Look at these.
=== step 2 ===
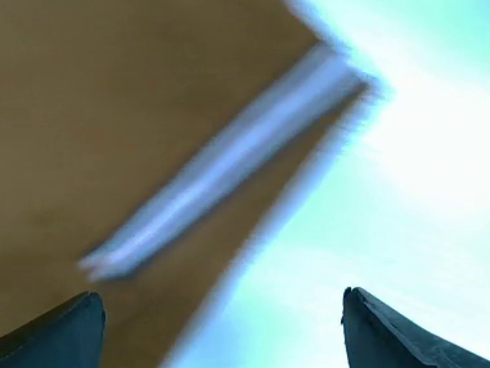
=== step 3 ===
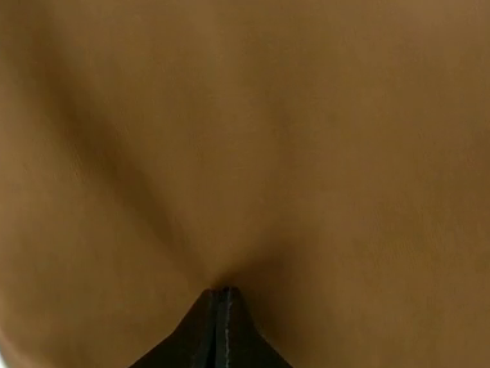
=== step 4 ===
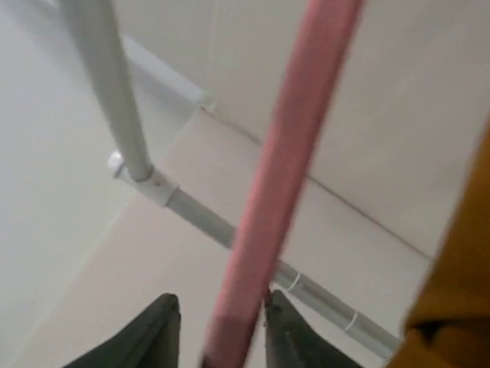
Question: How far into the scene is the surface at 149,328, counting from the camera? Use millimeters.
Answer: 108 millimeters

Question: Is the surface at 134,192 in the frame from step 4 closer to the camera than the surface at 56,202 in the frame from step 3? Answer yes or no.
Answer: no

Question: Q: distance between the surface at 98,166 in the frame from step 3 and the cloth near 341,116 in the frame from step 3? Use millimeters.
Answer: 72 millimeters

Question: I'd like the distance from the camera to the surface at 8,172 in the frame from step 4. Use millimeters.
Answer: 834 millimeters

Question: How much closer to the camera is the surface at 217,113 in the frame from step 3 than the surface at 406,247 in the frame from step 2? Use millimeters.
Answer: 80 millimeters

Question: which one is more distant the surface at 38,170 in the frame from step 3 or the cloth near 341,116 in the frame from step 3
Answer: the surface at 38,170 in the frame from step 3

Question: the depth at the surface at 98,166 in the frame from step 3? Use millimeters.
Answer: 153 millimeters

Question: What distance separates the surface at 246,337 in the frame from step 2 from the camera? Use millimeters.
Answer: 220 millimeters

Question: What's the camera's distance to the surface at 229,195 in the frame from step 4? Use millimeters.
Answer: 841 millimeters

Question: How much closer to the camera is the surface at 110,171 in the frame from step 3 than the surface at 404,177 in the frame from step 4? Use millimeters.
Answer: 503 millimeters

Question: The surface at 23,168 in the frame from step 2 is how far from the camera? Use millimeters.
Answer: 212 millimeters

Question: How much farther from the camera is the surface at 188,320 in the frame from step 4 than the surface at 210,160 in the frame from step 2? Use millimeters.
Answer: 569 millimeters

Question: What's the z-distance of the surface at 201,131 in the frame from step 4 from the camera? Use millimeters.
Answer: 862 millimeters

